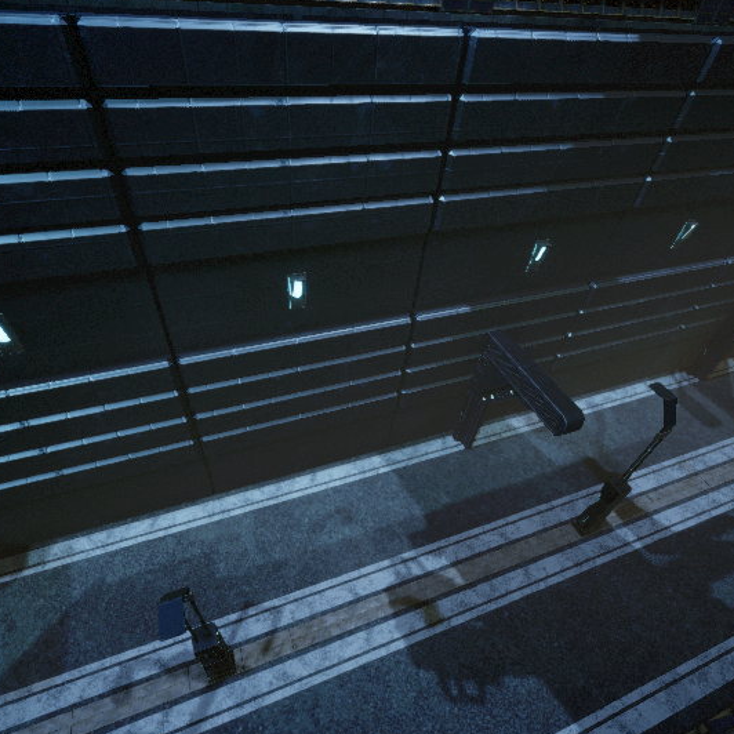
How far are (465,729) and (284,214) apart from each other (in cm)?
1206

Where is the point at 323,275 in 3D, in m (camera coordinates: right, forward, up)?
(-0.99, 9.95, 2.05)

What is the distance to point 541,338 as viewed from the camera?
1460cm

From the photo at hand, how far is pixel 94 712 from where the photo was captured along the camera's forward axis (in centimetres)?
969

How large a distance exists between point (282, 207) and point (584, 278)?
9539 mm

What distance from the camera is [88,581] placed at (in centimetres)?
1171

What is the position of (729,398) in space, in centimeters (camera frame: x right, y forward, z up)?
(1551, 1927, -135)

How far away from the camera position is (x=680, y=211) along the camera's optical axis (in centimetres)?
1310

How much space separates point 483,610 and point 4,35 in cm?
1486

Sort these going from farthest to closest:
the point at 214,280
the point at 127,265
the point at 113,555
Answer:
the point at 113,555 → the point at 214,280 → the point at 127,265

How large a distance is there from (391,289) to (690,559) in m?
12.5

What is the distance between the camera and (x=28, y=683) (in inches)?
393

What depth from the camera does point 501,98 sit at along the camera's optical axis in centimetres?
859

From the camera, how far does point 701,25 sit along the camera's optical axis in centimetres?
963

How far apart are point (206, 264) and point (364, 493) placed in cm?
895

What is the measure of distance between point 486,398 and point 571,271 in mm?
4498

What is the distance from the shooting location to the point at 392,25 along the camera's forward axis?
7310 millimetres

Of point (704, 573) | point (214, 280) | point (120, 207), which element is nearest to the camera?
point (120, 207)

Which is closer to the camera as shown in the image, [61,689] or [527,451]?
[61,689]

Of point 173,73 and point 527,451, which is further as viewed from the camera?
point 527,451

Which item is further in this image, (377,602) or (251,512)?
(251,512)

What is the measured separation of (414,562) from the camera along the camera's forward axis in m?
12.9

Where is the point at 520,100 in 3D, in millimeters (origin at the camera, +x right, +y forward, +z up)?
(2969, 8744, 5165)
